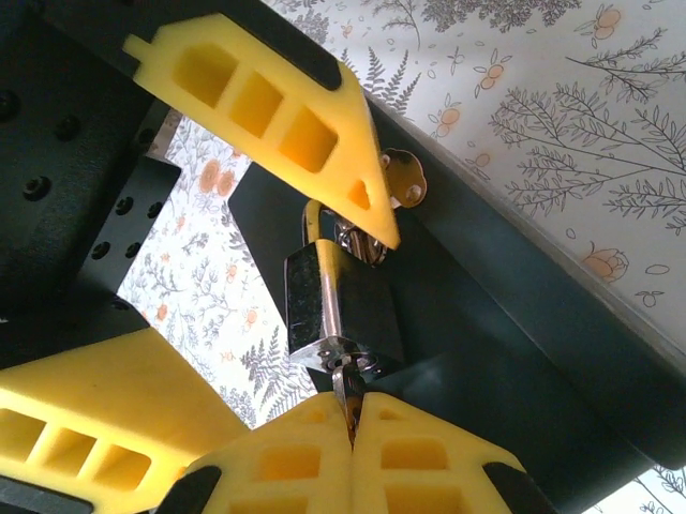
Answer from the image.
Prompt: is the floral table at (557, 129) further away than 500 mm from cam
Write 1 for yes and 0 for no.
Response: 0

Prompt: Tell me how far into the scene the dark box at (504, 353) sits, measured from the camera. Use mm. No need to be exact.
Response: 97 mm

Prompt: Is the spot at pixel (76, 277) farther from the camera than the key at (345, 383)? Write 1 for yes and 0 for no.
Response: 1

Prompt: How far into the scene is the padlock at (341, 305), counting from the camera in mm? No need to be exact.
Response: 99 mm

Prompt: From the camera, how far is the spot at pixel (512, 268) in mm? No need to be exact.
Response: 100 mm

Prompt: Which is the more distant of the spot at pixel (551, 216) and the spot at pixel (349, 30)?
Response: The spot at pixel (349, 30)

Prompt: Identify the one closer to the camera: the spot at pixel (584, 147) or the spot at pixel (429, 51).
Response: The spot at pixel (584, 147)

